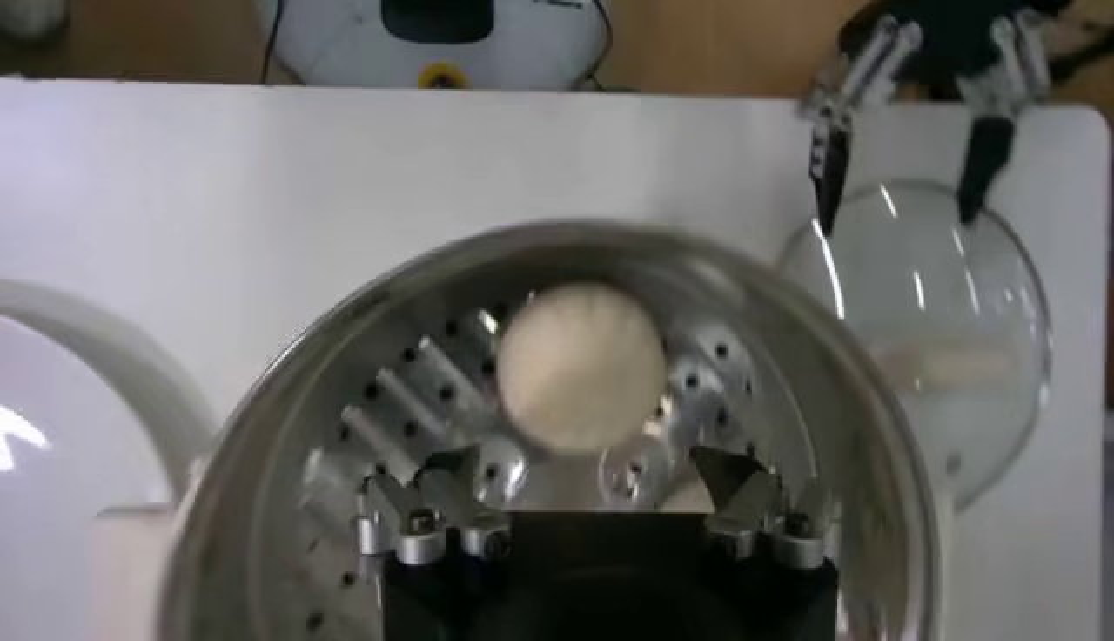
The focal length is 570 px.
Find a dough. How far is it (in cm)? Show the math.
Position in the image: (582, 357)
Edge pixels: (496, 368), (665, 368)
Span in pixels = 665 − 496 = 169 px
Real span ≈ 7.5 cm
Distance = focal length × real span / span in pixels = 570 × 7.5 / 169 = 25.3 cm
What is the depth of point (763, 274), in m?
0.212
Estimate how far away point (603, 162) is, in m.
0.426
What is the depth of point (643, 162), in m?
0.432
